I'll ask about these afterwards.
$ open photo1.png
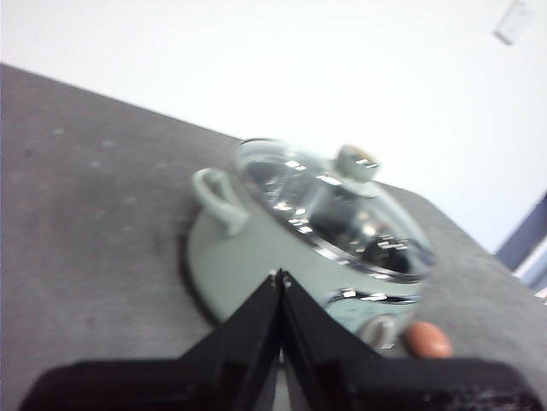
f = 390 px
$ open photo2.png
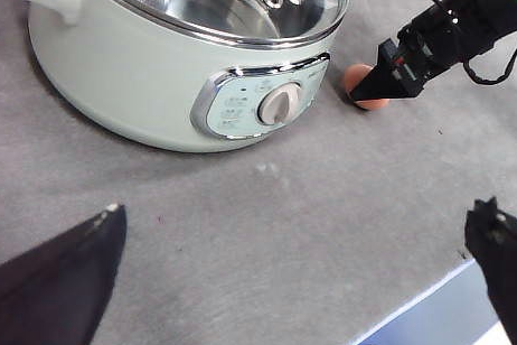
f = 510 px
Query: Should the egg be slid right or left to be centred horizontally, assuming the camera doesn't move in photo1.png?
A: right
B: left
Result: B
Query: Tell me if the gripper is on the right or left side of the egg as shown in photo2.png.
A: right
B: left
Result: B
